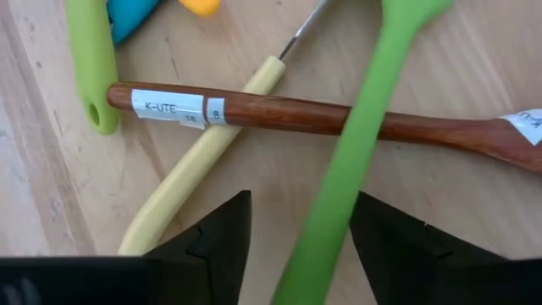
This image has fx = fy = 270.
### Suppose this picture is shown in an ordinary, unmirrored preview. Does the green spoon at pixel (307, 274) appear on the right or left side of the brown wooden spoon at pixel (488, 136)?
left

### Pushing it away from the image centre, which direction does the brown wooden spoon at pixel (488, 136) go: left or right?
right

